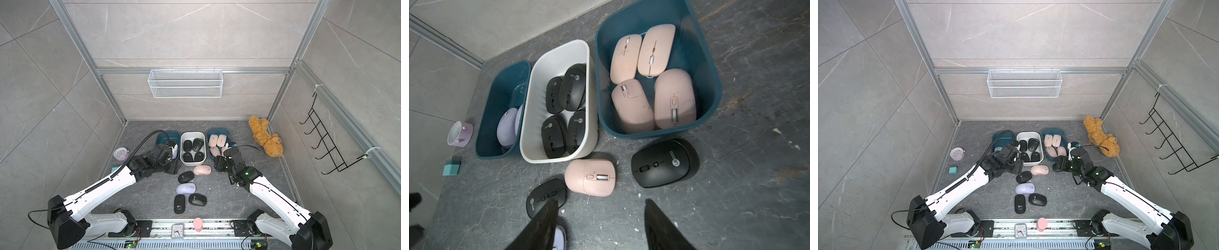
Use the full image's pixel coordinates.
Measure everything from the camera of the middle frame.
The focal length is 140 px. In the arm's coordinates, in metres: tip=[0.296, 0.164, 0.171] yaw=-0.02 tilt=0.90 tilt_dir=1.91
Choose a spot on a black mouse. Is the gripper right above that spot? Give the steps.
Black mouse: pixel (664, 164)
Going straight down, the gripper lands at: (642, 192)
Offset right in the image ≈ 0.040 m
Offset up in the image ≈ 0.038 m
Image right, in the arm's axes = (cos(yaw), sin(yaw)) = (cos(-0.02), sin(-0.02)) = (1.000, -0.020)
Image up, in the arm's axes = (-sin(yaw), cos(yaw)) = (0.020, 1.000)
Move = offset right · image right + offset up · image up = 0.040 · (1.000, -0.020) + 0.038 · (0.020, 1.000) = (0.041, 0.037) m
Goal = tip + move = (0.296, 0.164) + (0.041, 0.037) = (0.337, 0.201) m
Distance to move = √(0.041² + 0.037²) = 0.055 m
Lined up (within 0.02 m)? 0.055 ≥ 0.02, so no
